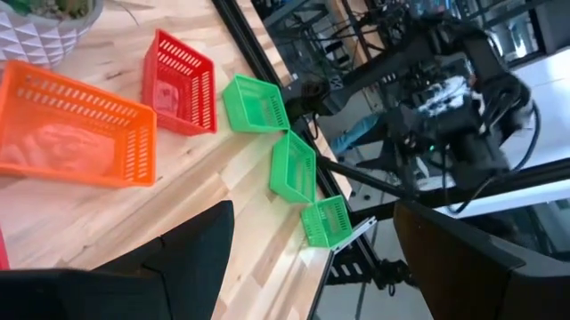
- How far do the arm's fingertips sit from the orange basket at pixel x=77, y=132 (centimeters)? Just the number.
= 38.0
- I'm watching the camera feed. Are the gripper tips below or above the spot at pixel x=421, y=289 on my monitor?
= above
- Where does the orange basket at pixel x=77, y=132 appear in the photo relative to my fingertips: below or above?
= above
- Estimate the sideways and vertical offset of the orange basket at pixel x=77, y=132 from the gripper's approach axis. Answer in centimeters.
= 27.8 to the left; 3.2 down
